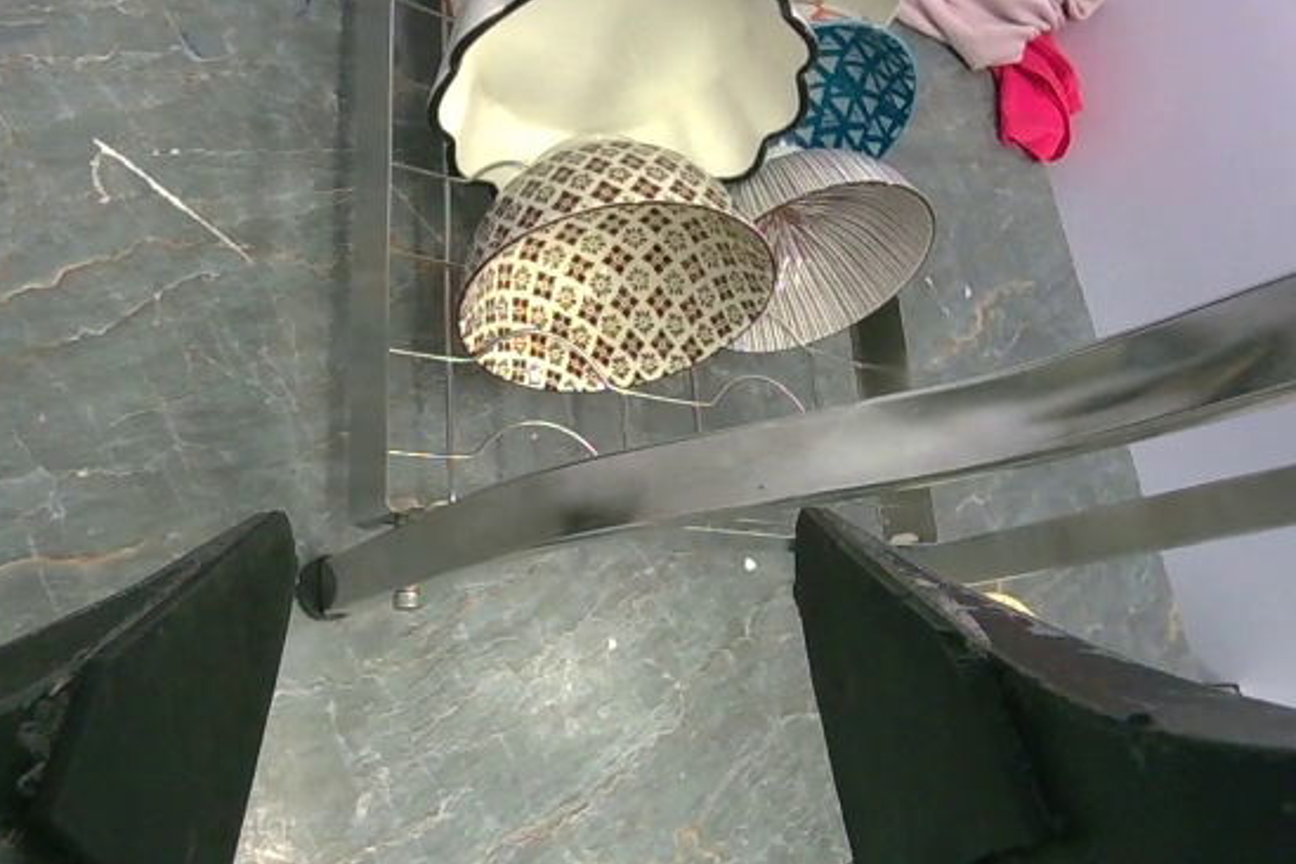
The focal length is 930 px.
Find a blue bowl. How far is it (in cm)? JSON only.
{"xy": [862, 81], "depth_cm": 40.4}
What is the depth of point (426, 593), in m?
0.358
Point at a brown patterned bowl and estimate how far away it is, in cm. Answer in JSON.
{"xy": [617, 265], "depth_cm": 34.9}
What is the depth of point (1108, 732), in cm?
6.6
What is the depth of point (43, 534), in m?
0.290
